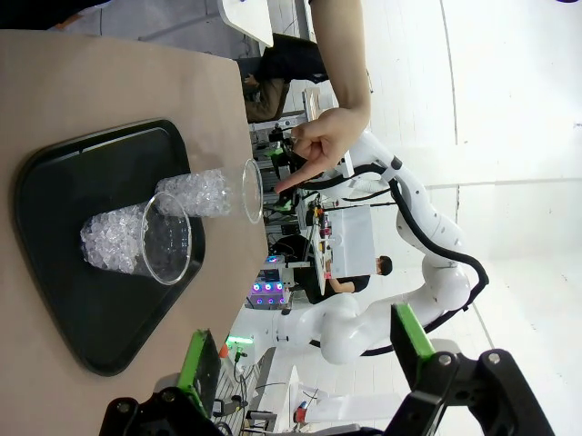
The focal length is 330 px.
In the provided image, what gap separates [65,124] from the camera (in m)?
0.276

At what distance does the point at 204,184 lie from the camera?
428 mm

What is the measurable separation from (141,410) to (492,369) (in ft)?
0.379

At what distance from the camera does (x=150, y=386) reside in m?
0.408

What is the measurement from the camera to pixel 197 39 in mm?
2251

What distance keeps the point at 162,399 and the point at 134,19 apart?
2014 mm

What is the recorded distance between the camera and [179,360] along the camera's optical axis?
49.7 centimetres

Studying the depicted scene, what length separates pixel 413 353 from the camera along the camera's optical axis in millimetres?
107

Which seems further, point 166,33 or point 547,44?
point 547,44

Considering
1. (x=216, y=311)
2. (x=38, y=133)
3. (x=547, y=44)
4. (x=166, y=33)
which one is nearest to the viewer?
(x=38, y=133)

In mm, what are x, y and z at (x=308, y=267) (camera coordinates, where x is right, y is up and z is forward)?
(97, -297, 3108)

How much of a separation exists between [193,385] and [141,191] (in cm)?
38.6

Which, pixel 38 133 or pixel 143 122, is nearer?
pixel 38 133

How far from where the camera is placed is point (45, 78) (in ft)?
0.775

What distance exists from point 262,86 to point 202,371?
2445 millimetres

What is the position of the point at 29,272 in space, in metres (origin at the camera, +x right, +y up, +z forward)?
(-0.254, -0.034, 0.235)

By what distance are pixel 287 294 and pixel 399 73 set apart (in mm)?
2699

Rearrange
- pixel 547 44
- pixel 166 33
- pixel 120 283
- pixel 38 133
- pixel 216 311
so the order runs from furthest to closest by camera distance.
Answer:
pixel 547 44, pixel 166 33, pixel 216 311, pixel 120 283, pixel 38 133

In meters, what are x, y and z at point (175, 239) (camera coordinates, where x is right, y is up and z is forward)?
(-0.138, -0.003, 0.351)

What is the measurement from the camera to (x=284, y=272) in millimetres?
3089

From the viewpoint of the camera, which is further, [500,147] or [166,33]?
[500,147]

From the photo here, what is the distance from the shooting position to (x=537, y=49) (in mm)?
2609

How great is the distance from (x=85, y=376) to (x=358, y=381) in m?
2.913
